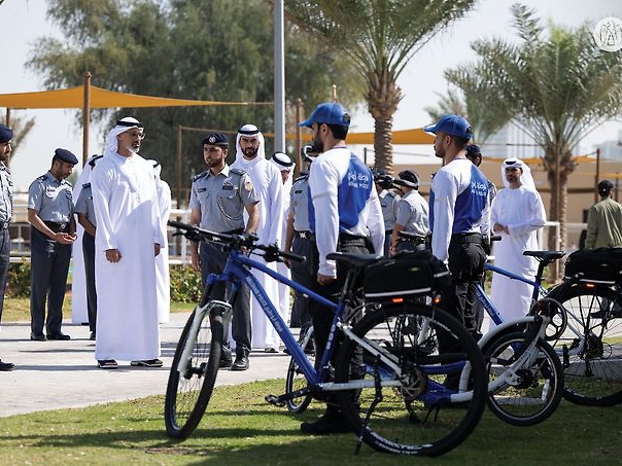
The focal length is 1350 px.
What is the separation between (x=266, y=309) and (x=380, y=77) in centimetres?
2200

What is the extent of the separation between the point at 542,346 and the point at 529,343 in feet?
0.25

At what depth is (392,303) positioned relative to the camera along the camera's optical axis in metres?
7.24

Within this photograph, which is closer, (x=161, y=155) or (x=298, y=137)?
(x=298, y=137)

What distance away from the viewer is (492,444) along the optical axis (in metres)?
7.66

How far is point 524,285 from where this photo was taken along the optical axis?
42.4 feet

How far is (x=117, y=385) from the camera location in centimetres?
1055

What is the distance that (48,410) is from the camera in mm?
8895

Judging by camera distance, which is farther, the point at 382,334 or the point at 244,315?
the point at 244,315

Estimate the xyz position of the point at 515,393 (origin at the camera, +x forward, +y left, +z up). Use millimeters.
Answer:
(8304, -1255, -987)

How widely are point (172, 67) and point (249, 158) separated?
40.2 m

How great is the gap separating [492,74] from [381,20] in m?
8.42

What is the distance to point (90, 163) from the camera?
1382cm

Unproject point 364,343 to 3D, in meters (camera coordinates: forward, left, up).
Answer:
(7.28, -0.29, -0.59)

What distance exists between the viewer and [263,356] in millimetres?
12988

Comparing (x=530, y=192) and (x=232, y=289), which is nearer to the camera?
(x=232, y=289)

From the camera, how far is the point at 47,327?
1485 centimetres

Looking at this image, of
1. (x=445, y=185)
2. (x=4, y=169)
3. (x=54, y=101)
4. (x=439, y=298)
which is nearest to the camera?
(x=439, y=298)

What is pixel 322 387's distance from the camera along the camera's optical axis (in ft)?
24.5

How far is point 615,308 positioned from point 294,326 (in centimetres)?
467

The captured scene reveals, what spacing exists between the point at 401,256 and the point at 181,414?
1561 mm

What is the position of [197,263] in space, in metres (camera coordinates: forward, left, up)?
(11.77, 0.99, -0.27)

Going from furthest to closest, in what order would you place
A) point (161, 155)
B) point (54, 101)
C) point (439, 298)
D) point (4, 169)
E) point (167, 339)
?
1. point (161, 155)
2. point (54, 101)
3. point (167, 339)
4. point (4, 169)
5. point (439, 298)
